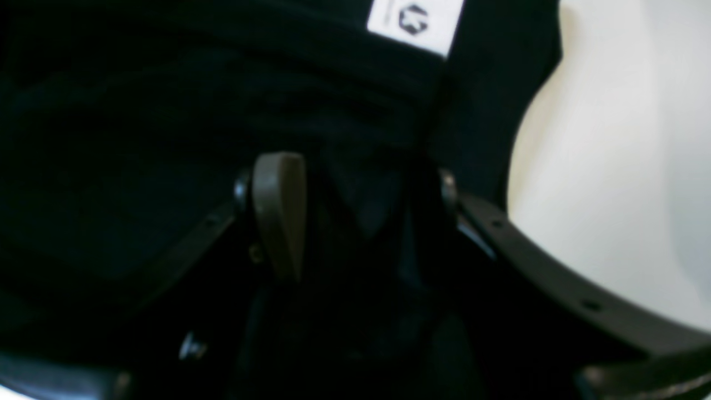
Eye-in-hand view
Distance from camera: which is greater, pixel <43, 200> or pixel <624, 124>?
=> That would be pixel <624, 124>.
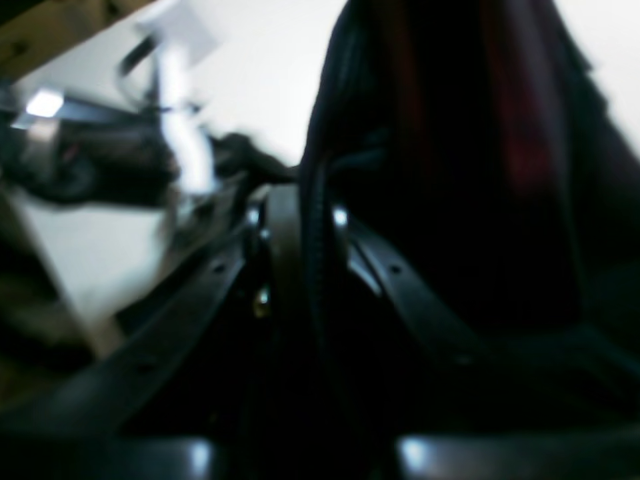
Distance from camera: which is greater, pixel <236, 69> or pixel <127, 227>?
=> That would be pixel <236, 69>.
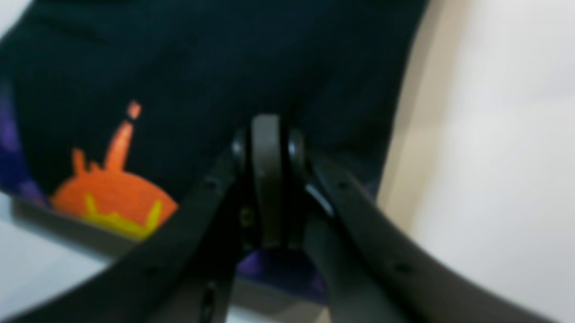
Distance from camera: which is greater, pixel <558, 160> or pixel <360, 300>?
=> That would be pixel <558, 160>.
